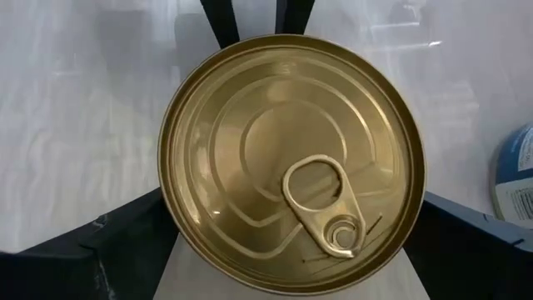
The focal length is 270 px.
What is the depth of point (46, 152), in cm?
10.8
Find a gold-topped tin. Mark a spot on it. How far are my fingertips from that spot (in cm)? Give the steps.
Where the fingertips would meet: at (291, 196), depth ≈ 10.9 cm
Gold-topped tin: at (293, 167), depth ≈ 7.7 cm
Ahead = object depth − fingertip depth = 7.7 − 10.9 = -3.2 cm
Right of the fingertips ≈ -0.3 cm
Down from the fingertips ≈ -1.4 cm
Straight-line distance = √(ahead² + right² + down²) = √((-3.2)² + (-0.3)² + (-1.4)²) = 3.5 cm
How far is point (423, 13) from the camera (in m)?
0.149
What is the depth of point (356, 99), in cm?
8.3
